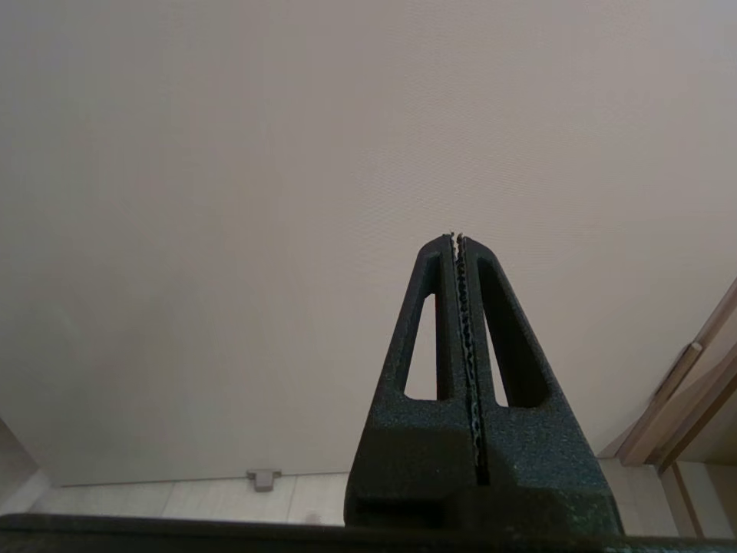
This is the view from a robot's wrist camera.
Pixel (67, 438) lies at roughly 705 mm from the camera.
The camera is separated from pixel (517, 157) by 429 mm.
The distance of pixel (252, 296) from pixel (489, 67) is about 320 mm.
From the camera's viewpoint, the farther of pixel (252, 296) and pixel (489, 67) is pixel (252, 296).
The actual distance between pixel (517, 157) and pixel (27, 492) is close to 874 mm.
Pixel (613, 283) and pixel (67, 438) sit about 735 mm from each other.
